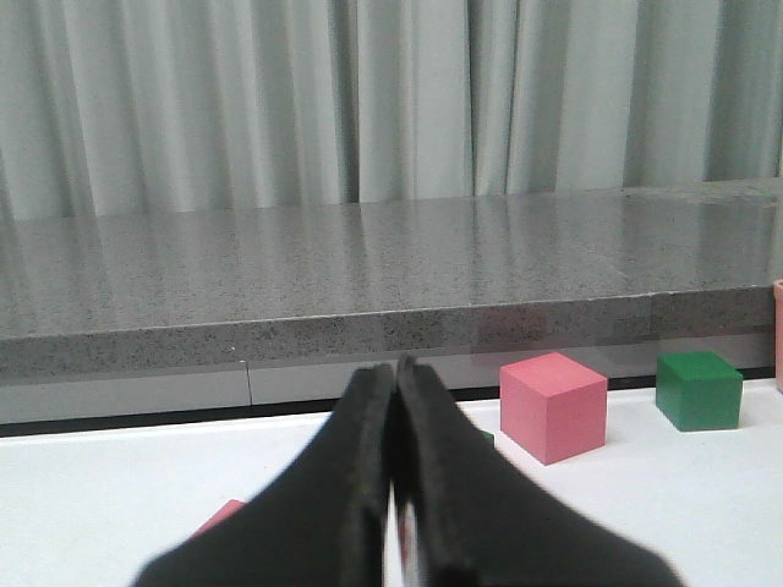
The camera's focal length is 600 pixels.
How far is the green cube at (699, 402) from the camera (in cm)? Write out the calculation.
True span ~ 6.8 cm
Opposite edges: (699, 351), (699, 431)
Span in the image = 431 - 351 = 80 px
Depth = focal length * true span / span in the image = 600 * 6.8 / 80 = 51.0 cm
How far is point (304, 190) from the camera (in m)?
1.171
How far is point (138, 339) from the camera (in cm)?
53.4
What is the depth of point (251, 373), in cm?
55.9
